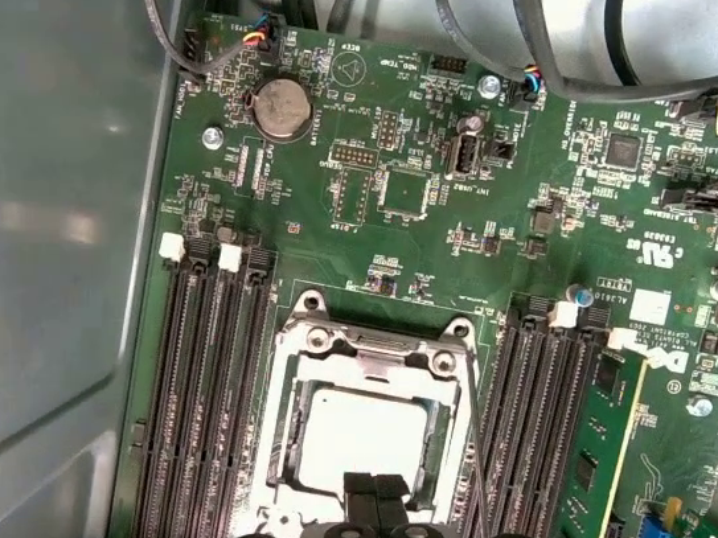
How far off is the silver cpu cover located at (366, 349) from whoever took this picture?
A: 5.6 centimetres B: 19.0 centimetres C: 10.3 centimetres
B
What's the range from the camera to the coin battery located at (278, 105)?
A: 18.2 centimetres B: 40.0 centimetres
A
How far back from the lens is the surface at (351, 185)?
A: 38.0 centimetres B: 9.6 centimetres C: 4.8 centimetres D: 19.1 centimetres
D
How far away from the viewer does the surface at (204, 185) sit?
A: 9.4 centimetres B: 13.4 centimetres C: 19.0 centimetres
C
